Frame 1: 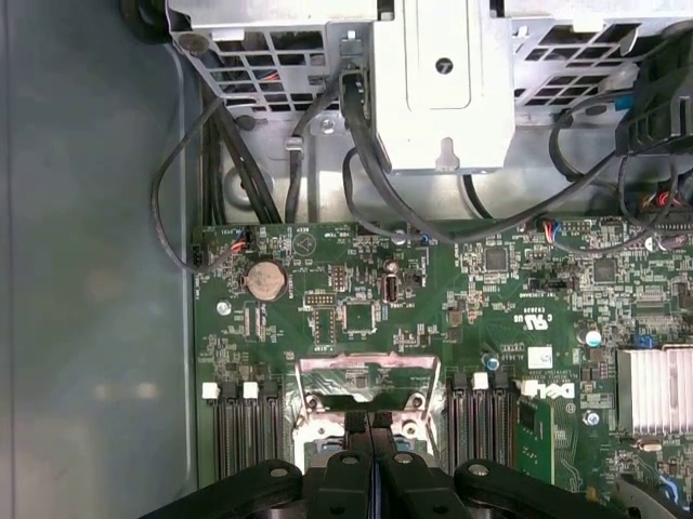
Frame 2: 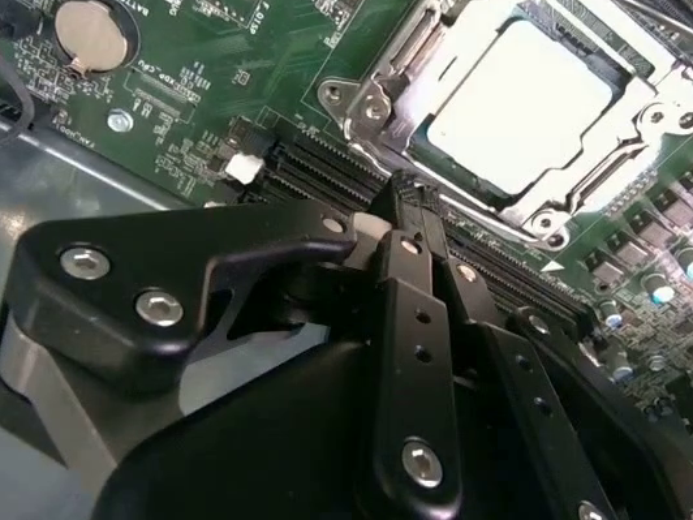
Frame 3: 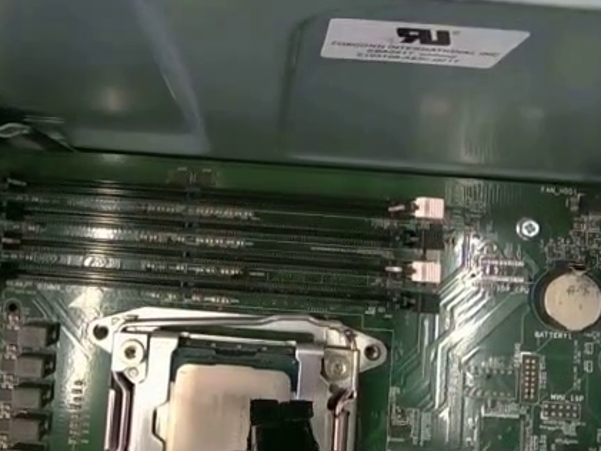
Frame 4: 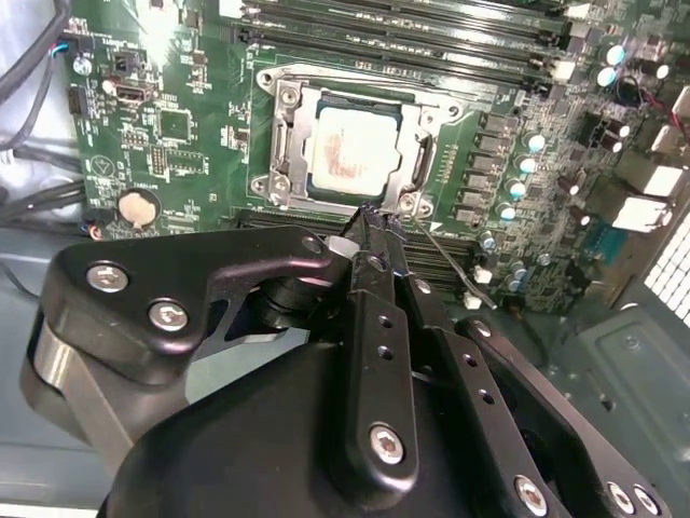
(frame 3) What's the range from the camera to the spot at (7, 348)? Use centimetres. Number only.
18.8
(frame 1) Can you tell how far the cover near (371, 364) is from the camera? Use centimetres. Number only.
22.9
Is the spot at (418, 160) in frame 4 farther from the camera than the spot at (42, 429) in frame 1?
Yep
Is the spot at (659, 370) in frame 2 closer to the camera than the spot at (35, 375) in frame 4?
Nope
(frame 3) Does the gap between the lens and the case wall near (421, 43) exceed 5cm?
Yep
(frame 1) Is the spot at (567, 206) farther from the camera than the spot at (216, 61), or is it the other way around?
spot at (567, 206)
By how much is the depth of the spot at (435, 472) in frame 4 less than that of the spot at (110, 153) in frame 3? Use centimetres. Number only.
12.6
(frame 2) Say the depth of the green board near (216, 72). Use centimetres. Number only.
15.5
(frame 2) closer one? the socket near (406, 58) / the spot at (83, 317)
spot at (83, 317)
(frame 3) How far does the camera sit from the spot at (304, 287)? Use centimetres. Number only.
19.7
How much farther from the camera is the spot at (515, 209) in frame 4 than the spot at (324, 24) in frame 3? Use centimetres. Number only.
15.8
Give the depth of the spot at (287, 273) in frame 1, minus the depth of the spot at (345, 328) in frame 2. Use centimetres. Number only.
12.0
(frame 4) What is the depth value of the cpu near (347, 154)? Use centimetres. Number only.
21.8
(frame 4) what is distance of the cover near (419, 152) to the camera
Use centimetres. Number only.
22.1
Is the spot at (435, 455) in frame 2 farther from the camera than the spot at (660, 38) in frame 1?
Nope
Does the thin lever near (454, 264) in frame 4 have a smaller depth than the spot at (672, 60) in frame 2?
Nope
